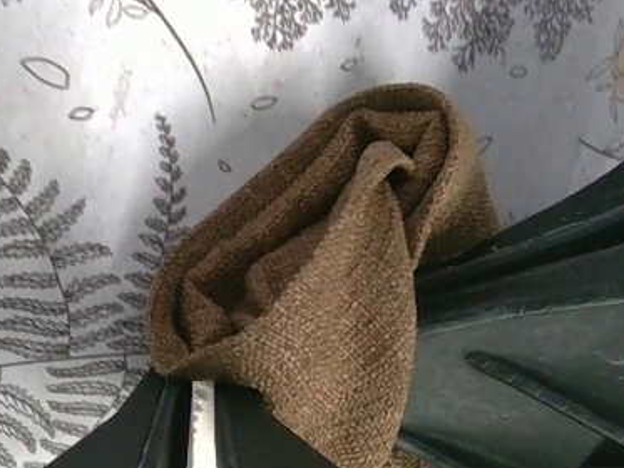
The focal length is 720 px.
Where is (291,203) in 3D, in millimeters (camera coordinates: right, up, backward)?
(-4, 6, -136)

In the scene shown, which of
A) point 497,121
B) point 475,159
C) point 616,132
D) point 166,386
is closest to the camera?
point 166,386

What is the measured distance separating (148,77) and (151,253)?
0.034 metres

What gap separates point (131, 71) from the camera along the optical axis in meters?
0.127

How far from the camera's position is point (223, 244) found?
0.134 meters

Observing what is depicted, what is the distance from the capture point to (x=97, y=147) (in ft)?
0.417

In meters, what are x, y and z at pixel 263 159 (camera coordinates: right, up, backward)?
(-0.010, 0.015, -0.148)

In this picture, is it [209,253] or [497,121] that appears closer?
[209,253]

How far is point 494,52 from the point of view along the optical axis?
0.579 feet

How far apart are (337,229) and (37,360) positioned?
0.061 metres

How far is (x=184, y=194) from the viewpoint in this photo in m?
0.140

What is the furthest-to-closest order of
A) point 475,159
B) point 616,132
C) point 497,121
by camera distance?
point 616,132 > point 497,121 > point 475,159

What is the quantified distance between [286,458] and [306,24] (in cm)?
9.0

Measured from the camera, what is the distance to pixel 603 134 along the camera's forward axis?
20.8 centimetres

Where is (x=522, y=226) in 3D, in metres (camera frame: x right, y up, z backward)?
(0.042, 0.001, -0.153)

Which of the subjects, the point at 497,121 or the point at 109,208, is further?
the point at 497,121

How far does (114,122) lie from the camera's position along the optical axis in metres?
0.128

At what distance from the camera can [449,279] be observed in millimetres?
146

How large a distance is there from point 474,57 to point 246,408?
104 millimetres

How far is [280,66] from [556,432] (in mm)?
89

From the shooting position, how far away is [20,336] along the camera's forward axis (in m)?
0.127

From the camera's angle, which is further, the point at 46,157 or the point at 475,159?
the point at 475,159

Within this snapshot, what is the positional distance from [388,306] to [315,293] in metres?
0.015
